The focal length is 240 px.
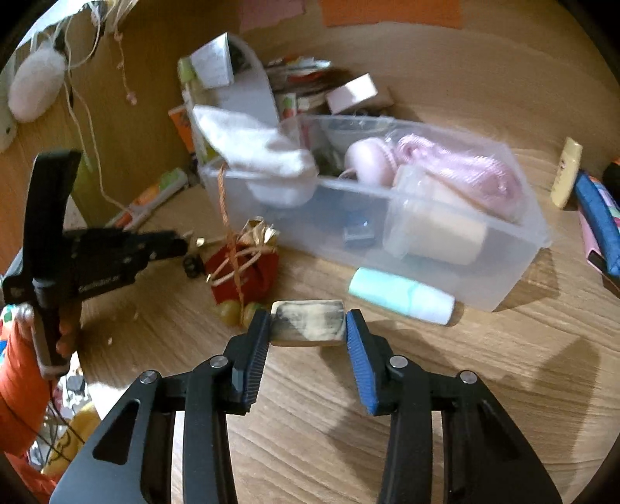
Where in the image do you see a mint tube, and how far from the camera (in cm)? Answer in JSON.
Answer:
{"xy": [401, 296], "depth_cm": 14.2}

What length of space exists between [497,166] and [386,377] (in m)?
0.131

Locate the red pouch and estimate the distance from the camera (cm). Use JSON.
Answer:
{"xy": [244, 268], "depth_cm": 16.3}

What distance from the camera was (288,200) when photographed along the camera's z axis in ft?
0.521

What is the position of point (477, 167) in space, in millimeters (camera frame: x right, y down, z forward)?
(100, -53, 106)

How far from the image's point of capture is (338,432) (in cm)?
10.1

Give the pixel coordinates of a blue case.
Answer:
[599,217]

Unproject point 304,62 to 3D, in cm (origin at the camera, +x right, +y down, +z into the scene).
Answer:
(-0.3, -28.3, 26.2)

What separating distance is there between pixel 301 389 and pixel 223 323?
0.076 m

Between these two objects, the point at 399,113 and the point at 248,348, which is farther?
the point at 399,113

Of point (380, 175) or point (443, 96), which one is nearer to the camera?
point (380, 175)

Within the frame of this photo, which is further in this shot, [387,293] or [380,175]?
[380,175]

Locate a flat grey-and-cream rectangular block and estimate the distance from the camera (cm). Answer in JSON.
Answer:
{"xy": [307, 323], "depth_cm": 11.8}

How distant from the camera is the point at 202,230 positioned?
25.4cm

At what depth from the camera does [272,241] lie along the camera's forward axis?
18.4cm

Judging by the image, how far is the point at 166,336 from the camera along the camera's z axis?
0.160m

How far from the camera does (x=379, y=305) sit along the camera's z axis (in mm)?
149

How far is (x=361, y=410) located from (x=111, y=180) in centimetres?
45.2

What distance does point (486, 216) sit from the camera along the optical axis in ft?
0.302

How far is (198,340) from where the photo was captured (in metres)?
0.155

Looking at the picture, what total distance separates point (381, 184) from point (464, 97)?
21.8cm

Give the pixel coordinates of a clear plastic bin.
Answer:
(515, 248)
